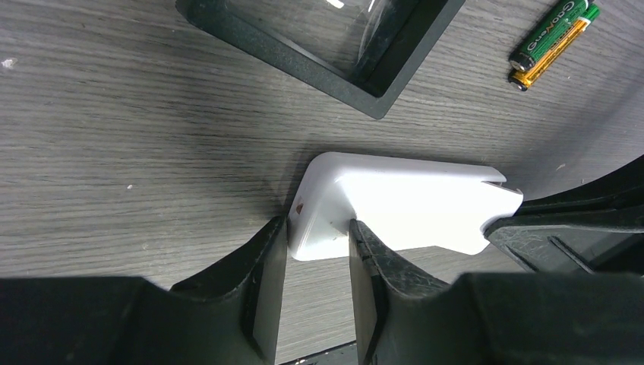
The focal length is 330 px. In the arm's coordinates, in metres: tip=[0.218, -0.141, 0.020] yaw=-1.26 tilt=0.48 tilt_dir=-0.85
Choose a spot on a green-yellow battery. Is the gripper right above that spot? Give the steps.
Green-yellow battery: at (555, 24)
Going straight down, the gripper lands at: (315, 223)
Error right in the image: about 0.116 m
Error up in the image: about 0.073 m
Image right, in the arm's axes = (cos(yaw), sin(yaw)) = (cos(-1.26), sin(-1.26)) = (0.306, -0.952)
Image up, in the arm's axes = (-sin(yaw), cos(yaw)) = (0.952, 0.306)
Move = error right * image right + error up * image up = 0.116 * (0.306, -0.952) + 0.073 * (0.952, 0.306) = (0.105, -0.088) m
New position = tip + move = (0.218, -0.141) + (0.105, -0.088) = (0.323, -0.229) m
Distance to move = sqrt(0.105^2 + (-0.088)^2) = 0.137 m
Lined up (within 0.02 m)? 0.137 >= 0.02, so no
